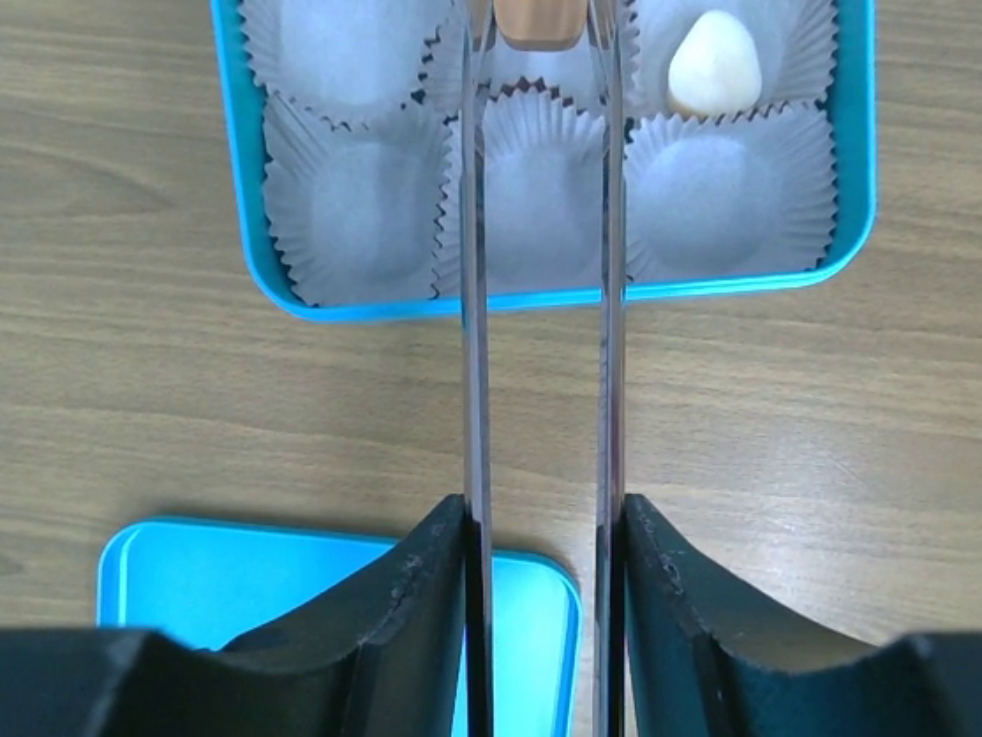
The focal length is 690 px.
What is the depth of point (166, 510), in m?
0.269
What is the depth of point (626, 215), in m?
0.246
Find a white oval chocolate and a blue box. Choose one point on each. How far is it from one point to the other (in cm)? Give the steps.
White oval chocolate: at (713, 71), depth ≈ 22.5 cm
Blue box: at (854, 87), depth ≈ 20.1 cm
Difference in the image plane ≈ 4.0 cm
Depth difference = 22.5 - 20.1 = 2.4 cm
Total distance = √(difference in the image plane² + depth difference²) = √(4.0² + 2.4²) = 4.7 cm
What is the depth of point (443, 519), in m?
0.129
